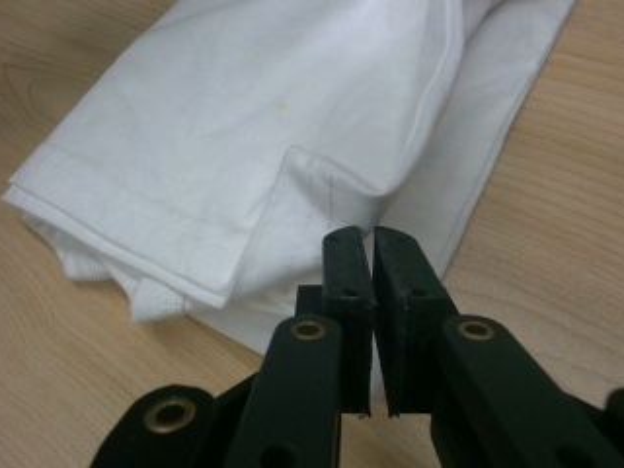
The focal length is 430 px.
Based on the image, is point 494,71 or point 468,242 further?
point 494,71

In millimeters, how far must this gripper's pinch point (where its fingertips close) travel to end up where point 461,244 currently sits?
49

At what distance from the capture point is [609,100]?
15.6 cm

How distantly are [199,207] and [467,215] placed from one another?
3.57 inches

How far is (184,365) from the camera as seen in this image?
14.4cm

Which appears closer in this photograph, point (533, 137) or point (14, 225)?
point (533, 137)

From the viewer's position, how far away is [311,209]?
0.389ft

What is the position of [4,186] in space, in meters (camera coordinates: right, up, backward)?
(-0.141, 0.022, -0.199)

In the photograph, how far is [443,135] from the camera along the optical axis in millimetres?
164

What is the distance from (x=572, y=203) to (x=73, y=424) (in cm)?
18.4

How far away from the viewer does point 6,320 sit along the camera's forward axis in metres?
0.166

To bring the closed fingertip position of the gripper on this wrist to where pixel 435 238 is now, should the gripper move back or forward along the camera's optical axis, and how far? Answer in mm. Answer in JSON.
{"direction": "forward", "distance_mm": 34}

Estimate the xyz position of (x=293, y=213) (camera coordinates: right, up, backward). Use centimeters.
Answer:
(-0.5, 0.6, -11.9)

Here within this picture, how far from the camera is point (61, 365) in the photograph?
153 millimetres

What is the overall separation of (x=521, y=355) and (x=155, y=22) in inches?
9.64

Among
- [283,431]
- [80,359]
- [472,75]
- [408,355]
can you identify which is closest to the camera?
[283,431]

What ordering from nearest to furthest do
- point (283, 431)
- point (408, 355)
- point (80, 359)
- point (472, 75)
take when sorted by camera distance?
point (283, 431)
point (408, 355)
point (80, 359)
point (472, 75)

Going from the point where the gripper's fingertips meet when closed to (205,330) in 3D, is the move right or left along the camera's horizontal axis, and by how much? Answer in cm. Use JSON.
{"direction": "left", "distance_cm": 5.0}

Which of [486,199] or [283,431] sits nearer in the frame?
[283,431]

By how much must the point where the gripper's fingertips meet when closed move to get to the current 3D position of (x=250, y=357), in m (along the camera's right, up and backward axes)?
(-0.032, -0.032, -0.020)

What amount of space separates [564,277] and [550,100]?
74 millimetres

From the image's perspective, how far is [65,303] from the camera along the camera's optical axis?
16.4cm

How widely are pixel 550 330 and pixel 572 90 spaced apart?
0.319 feet

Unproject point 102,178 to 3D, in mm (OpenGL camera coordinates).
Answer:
(-76, 20, -156)

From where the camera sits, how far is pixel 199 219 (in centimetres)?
13.2

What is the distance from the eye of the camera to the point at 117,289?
162 mm

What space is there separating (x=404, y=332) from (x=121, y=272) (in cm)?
10.1
